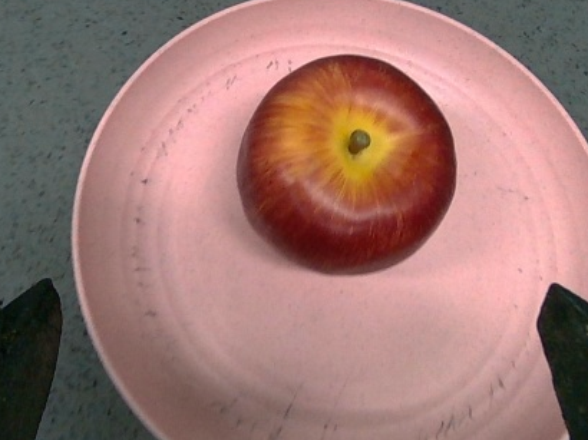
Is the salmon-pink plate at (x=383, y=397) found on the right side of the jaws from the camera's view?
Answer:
yep
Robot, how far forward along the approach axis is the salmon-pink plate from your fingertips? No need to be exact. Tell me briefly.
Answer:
0.08 m in the pointing direction.
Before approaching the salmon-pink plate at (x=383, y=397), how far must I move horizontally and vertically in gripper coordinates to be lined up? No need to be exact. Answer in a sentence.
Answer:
You'd move 0.05 m right and 0.11 m down.
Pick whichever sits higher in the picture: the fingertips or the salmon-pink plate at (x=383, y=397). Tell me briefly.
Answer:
The fingertips are higher in the picture.
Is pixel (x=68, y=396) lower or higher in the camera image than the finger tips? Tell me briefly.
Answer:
In the camera image, pixel (x=68, y=396) appears lower than the finger tips.
